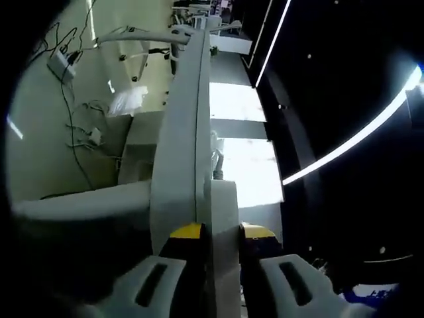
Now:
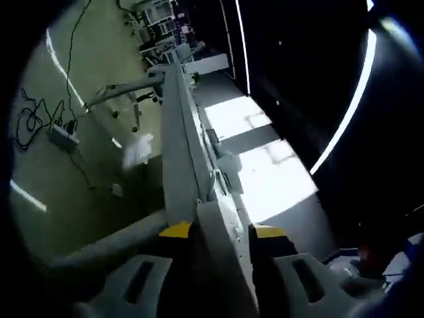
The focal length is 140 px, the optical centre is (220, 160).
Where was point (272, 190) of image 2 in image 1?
[241, 183]
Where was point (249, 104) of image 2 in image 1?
[252, 96]
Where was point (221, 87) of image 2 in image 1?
[233, 70]
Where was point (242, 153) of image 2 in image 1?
[227, 138]
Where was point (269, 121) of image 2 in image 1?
[264, 119]
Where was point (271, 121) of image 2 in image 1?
[265, 120]
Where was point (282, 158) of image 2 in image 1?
[262, 157]
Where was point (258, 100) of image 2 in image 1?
[261, 95]
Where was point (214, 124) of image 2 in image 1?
[212, 101]
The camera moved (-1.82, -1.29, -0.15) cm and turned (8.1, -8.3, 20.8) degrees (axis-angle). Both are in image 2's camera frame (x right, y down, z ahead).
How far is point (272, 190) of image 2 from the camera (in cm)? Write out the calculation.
Match in image 1: (241, 183)
Lens distortion: small
Corrected for the turn = (241, 183) rotated by (-8.1, 8.3, -20.8) degrees = (274, 191)
Shift in x = 274 - 272 = 2 px, too small to triangulate
Depth by eye: about 266.7 cm
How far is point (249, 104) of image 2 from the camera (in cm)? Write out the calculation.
Match in image 1: (252, 96)
Lens distortion: too large to triangulate
Depth by eye: about 422.7 cm
